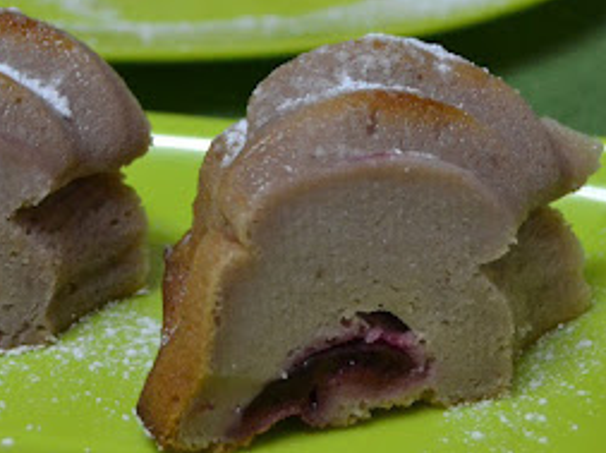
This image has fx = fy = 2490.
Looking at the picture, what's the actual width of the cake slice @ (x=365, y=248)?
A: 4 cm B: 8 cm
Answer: B
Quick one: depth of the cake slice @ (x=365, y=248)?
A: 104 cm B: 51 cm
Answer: B
